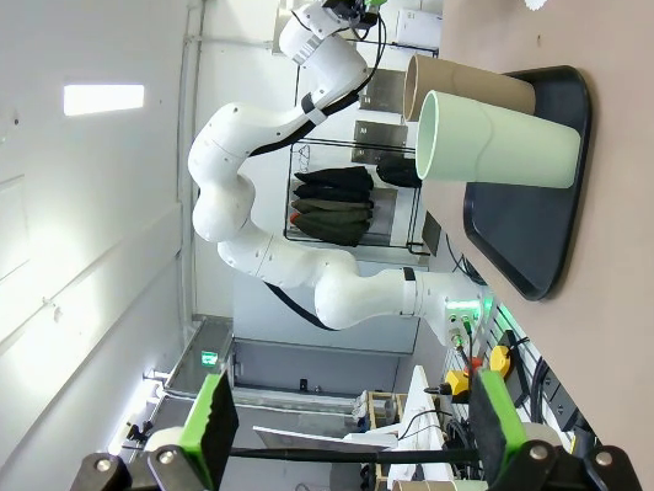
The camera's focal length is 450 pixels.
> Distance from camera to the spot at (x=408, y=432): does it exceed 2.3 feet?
Yes
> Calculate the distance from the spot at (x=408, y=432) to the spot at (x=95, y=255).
8.3 feet
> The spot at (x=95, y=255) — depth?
9.2 feet
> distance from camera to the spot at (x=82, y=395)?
8.8 feet
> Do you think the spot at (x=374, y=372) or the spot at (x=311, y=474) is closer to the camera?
The spot at (x=311, y=474)
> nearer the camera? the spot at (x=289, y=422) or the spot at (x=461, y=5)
The spot at (x=461, y=5)
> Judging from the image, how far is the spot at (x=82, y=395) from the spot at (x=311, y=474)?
5.9 feet
